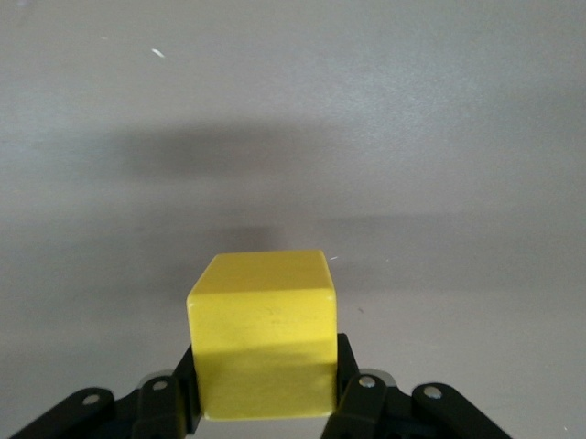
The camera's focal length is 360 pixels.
pixel of the block: (264,334)
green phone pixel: no green phone in this image
spatial distance the point at (181,208) to the point at (460,67): 18.7 centimeters
